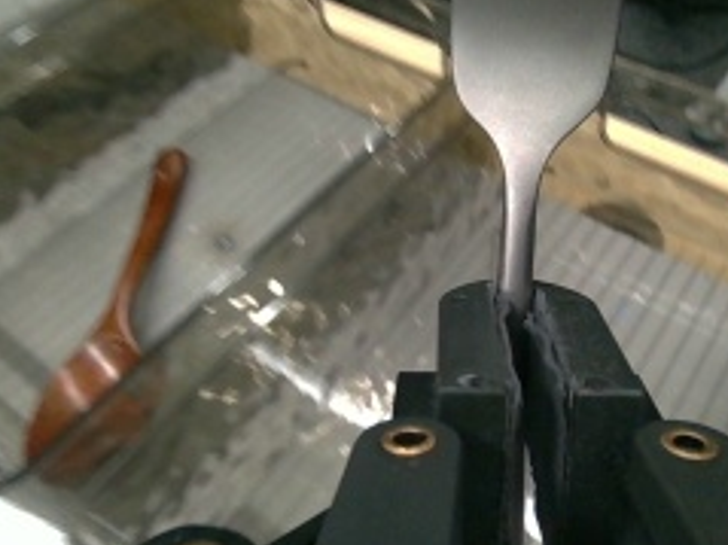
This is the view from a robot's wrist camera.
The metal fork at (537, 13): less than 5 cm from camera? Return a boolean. False
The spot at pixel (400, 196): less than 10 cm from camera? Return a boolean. False
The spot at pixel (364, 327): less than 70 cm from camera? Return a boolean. True
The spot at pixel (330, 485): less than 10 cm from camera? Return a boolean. False
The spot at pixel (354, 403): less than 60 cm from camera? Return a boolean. True
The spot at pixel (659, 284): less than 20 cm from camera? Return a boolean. False
